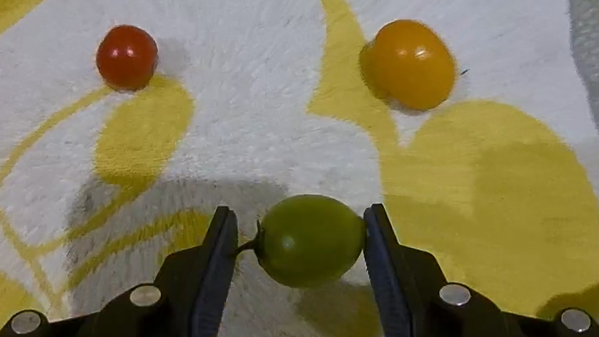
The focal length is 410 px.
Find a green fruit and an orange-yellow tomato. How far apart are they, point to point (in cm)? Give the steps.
Green fruit: at (309, 239), depth: about 10.9 cm
Orange-yellow tomato: at (410, 66), depth: about 17.3 cm
Gap in the image plane: about 7.0 cm
Depth gap = 17.3 - 10.9 = 6.4 cm
Straight-line distance = sqrt(gap in the image plane^2 + depth gap^2) = sqrt(7.0^2 + 6.4^2) = 9.5 cm
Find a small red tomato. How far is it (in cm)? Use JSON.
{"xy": [127, 58], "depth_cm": 16.7}
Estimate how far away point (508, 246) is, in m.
0.17
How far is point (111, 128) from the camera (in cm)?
17.4
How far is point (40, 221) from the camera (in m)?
0.15
